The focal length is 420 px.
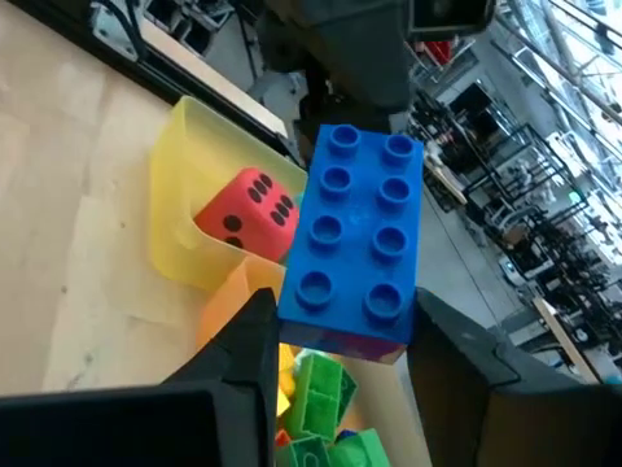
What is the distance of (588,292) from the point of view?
14.276 feet

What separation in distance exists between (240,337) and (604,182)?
560.4 cm

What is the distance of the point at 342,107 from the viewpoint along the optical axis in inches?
8.30

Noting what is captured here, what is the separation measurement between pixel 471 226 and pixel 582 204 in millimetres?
1179

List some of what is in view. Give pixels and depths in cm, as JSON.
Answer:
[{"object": "blue brick", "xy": [353, 240], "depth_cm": 10.8}, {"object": "red die", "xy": [250, 213], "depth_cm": 35.5}]

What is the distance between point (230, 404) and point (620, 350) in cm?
335.8

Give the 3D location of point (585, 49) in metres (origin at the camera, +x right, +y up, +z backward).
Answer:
(3.019, 2.023, -4.679)

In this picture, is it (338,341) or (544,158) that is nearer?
(338,341)

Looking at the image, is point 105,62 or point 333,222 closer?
point 333,222

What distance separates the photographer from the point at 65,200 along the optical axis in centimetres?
31.3

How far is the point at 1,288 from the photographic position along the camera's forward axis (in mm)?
242

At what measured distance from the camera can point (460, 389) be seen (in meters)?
0.072

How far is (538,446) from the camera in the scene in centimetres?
5.3

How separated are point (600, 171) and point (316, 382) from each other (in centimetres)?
540.8

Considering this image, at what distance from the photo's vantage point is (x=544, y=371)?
0.065m

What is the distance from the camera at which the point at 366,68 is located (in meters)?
0.129

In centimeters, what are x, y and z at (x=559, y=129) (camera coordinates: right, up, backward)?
(285.6, 120.2, -488.8)

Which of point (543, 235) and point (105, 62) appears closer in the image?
point (105, 62)
